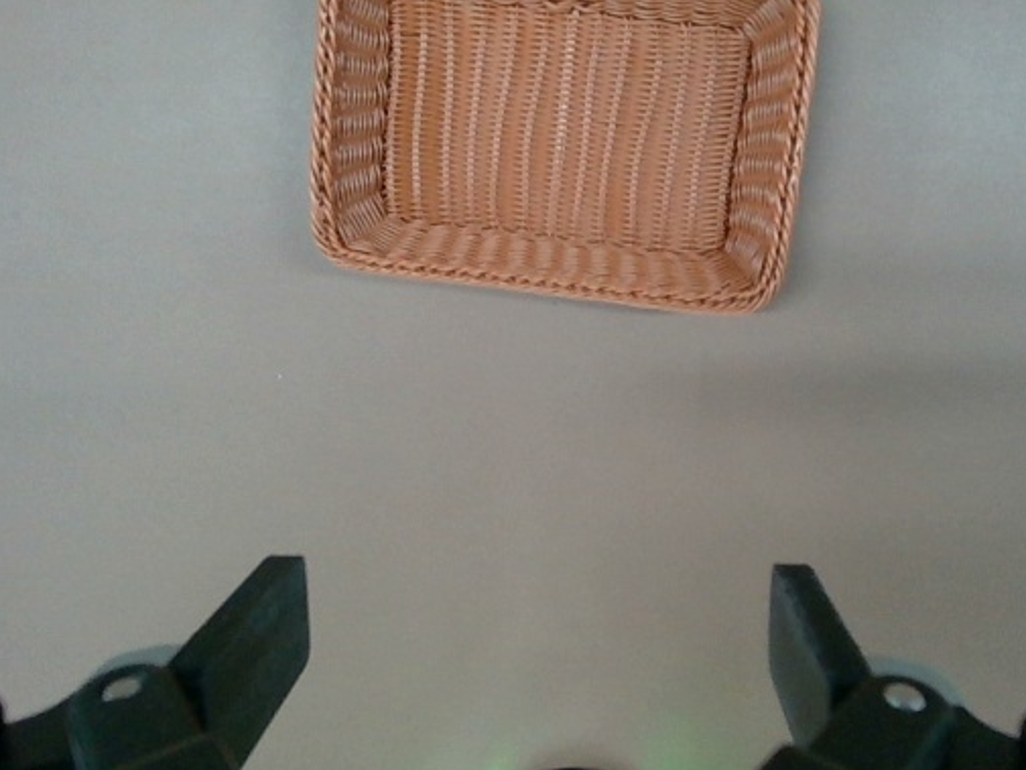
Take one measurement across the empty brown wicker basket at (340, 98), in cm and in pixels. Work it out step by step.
True size ≈ 34.4 cm
Opposite edges: (315, 86), (803, 145)
Apparent size = √((803 − 315)² + (145 − 86)²) = 492 px
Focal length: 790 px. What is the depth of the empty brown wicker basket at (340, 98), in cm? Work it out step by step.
Depth = focal length × true size / apparent size = 790 × 34.4 / 492 = 55.2 cm
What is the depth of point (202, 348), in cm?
64.8
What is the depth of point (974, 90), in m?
0.601
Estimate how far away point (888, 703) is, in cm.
10.3
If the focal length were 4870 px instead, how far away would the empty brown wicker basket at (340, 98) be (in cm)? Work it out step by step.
Depth = focal length × true size / apparent size = 4870 × 34.4 / 492 = 340.5 cm
